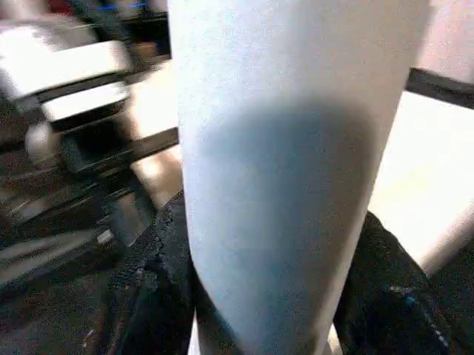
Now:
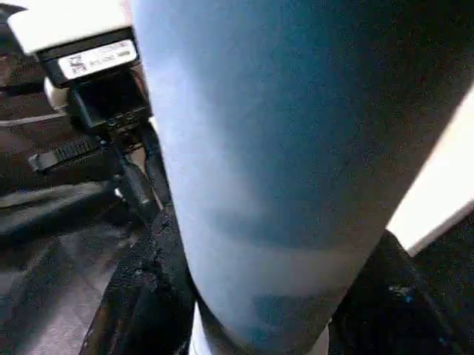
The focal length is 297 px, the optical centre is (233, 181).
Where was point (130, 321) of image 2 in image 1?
on the gripper
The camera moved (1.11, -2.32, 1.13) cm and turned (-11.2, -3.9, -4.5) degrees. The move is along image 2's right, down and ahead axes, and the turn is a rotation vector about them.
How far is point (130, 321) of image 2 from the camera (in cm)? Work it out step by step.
Same point in image 1: it moves with the camera, so can't triangulate
Depth by eye ≈ 6.0 cm
